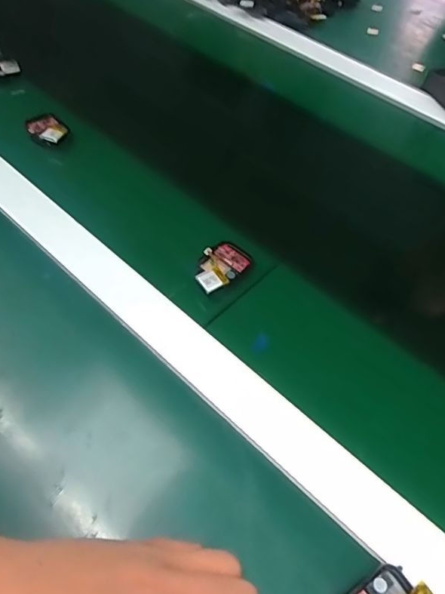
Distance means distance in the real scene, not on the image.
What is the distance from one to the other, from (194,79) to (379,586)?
0.94 metres

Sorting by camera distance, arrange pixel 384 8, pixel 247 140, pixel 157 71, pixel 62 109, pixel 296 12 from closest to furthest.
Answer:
1. pixel 62 109
2. pixel 296 12
3. pixel 384 8
4. pixel 157 71
5. pixel 247 140

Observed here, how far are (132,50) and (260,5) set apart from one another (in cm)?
28.4

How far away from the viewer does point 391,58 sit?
69.3cm

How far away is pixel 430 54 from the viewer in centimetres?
72.3

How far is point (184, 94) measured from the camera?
977 mm

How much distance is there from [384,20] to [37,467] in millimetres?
774

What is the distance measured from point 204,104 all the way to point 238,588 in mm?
949

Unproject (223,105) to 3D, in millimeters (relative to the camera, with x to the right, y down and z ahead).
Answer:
(2, -407, 1021)

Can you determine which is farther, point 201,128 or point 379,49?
point 201,128

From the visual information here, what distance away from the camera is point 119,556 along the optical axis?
24.1 cm

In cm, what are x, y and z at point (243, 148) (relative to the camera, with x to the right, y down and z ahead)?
(4.3, -31.2, 100.8)

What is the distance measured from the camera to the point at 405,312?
1055 mm

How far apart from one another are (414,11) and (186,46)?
1.283ft

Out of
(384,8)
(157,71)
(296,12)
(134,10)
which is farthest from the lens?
(157,71)

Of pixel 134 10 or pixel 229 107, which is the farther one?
pixel 229 107

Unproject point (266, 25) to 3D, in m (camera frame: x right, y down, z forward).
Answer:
(0.062, -0.384, 0.681)

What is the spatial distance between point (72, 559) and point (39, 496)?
74 mm

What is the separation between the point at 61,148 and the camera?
49.3 cm

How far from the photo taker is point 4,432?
32.0 centimetres

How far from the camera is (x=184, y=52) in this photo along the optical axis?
910mm

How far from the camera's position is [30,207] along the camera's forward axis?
52.1cm

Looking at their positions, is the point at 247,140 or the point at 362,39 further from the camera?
the point at 247,140
